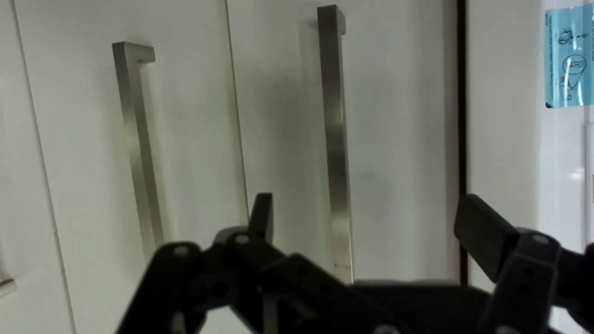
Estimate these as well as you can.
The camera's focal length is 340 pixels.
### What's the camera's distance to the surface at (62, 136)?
roughly 32.4 cm

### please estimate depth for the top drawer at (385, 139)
roughly 23.2 cm

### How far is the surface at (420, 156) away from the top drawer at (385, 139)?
roughly 2.5 cm

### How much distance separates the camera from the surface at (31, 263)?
roughly 36.6 cm

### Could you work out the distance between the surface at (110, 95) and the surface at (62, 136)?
roughly 7.2 cm

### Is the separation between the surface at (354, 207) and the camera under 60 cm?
yep

